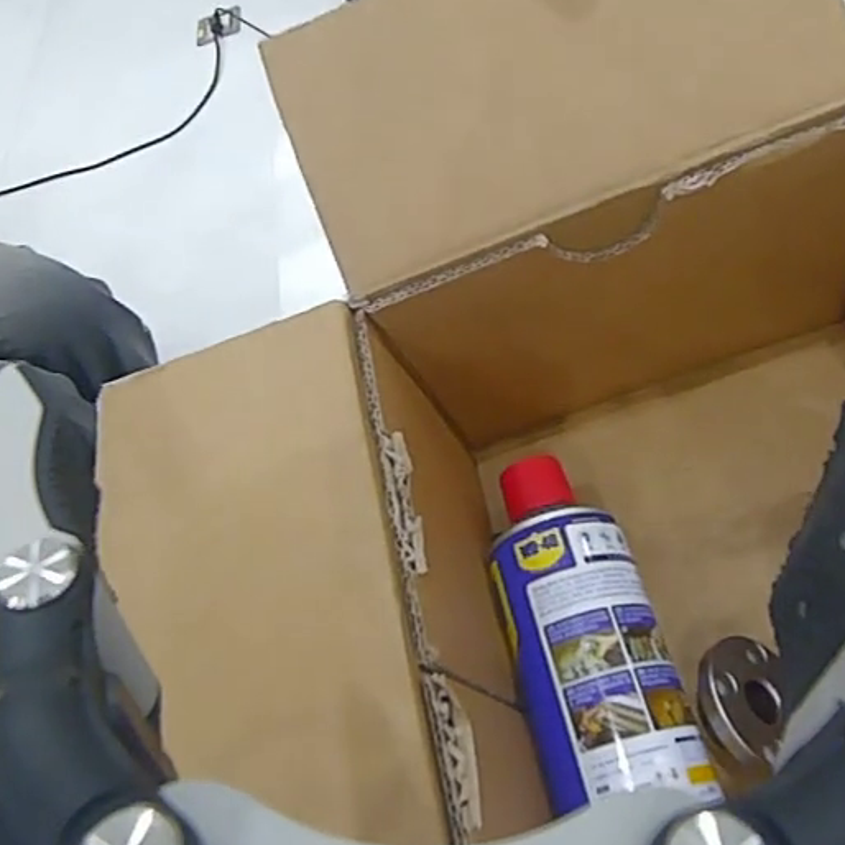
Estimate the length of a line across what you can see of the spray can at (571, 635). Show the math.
Actual size ≈ 6.3 cm
Edges: (511, 653), (655, 611)
Size in the image = √((655 - 511)² + (653 - 611)²) = 150 px
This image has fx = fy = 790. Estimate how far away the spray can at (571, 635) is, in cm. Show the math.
Distance from the camera = focal length × actual size / size in the image = 790 × 6.3 / 150 = 33.2 cm
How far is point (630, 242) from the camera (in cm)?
34.0
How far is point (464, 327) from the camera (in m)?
0.362
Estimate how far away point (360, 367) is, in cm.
31.7
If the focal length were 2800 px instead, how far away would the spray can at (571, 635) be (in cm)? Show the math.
Distance from the camera = focal length × actual size / size in the image = 2800 × 6.3 / 150 = 117.6 cm
